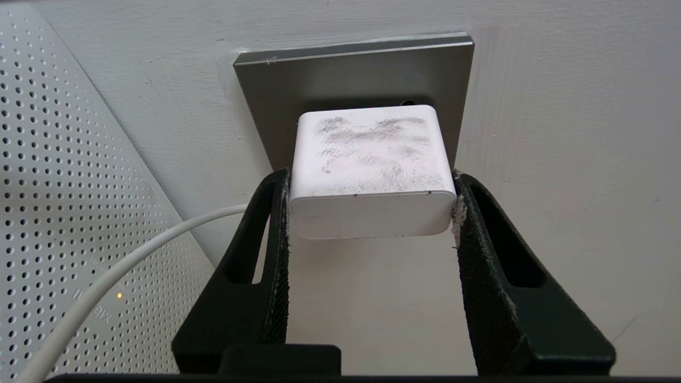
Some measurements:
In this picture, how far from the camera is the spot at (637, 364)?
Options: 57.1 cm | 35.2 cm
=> 35.2 cm
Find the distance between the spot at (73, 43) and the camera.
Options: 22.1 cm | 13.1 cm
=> 13.1 cm
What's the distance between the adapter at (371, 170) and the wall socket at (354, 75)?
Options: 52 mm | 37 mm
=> 37 mm
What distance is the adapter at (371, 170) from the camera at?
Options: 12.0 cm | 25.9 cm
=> 12.0 cm
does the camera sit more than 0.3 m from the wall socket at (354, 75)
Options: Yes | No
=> No
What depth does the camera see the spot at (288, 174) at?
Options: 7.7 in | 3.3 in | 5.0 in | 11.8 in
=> 5.0 in
